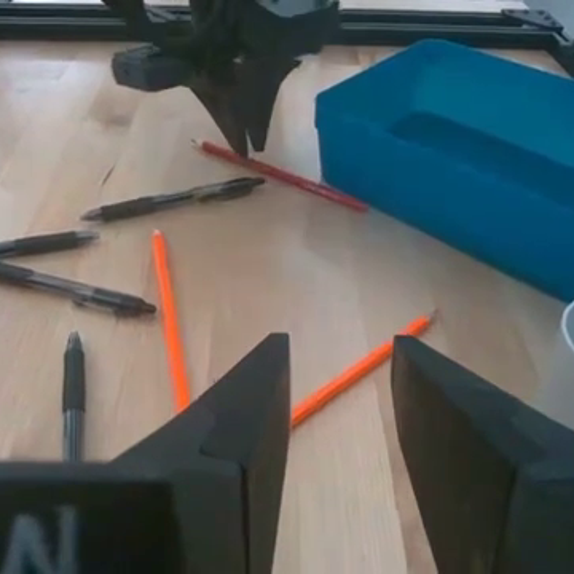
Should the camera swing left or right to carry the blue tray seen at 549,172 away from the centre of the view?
Left.
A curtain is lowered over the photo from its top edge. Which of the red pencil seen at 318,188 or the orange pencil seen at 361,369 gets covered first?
The red pencil.
